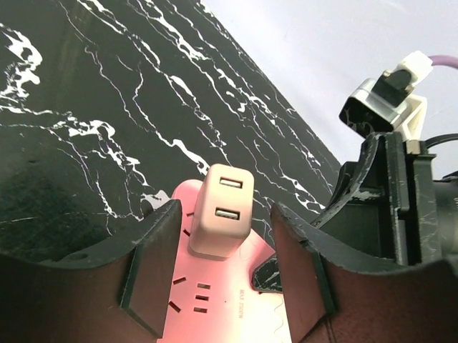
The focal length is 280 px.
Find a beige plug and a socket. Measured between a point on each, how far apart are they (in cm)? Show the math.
Beige plug: pixel (222, 221), depth ≈ 13.8 cm
Socket: pixel (215, 306), depth ≈ 15.4 cm
Difference across the image ≈ 5.1 cm
Depth difference = 15.4 - 13.8 = 1.6 cm
Total distance = √(difference across the image² + depth difference²) = √(5.1² + 1.6²) = 5.3 cm
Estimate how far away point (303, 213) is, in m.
0.309
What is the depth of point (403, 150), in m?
0.165
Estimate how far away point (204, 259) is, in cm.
16.6
